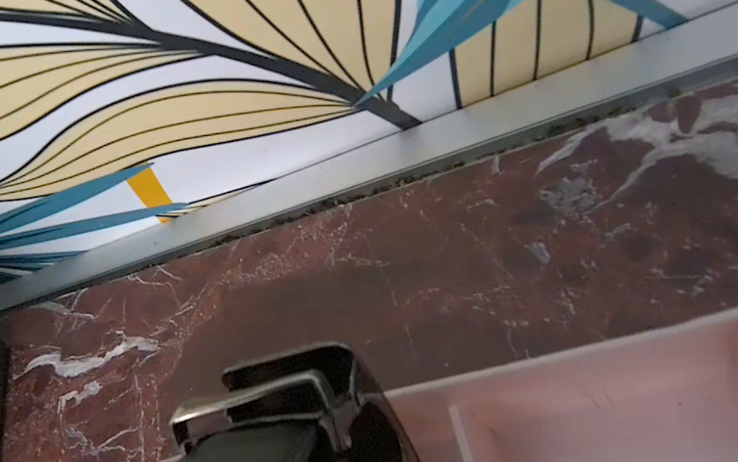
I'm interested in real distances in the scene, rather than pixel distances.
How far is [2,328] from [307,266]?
249 mm

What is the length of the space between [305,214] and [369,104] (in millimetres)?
68

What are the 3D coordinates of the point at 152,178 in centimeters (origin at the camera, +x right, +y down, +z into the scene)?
(-12.7, -2.9, 31.7)

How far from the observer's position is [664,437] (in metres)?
0.204

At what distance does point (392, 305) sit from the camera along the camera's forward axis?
258mm

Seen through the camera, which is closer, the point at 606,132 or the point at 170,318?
the point at 606,132

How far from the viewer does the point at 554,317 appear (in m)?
0.233

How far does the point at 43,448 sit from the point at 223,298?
151 mm

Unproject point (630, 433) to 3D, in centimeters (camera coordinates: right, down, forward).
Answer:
(8.0, 6.1, 20.7)

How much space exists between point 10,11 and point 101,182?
0.121 meters

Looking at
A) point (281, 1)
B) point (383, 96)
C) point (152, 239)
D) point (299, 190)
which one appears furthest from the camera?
point (152, 239)

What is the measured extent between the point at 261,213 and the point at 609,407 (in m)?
0.194

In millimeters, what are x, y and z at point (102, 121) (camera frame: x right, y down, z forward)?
(-135, -52, 269)

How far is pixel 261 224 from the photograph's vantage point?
329 mm

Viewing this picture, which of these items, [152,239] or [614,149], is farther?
[152,239]

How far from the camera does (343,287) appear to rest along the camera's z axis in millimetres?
270

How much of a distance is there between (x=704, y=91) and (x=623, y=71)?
0.041 metres

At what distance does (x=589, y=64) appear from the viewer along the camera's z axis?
284 mm

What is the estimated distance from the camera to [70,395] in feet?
1.044

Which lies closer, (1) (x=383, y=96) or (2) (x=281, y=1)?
(2) (x=281, y=1)

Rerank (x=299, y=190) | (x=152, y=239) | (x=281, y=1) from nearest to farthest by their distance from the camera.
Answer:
(x=281, y=1) < (x=299, y=190) < (x=152, y=239)

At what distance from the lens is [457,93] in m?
0.294

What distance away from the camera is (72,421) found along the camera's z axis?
311 mm
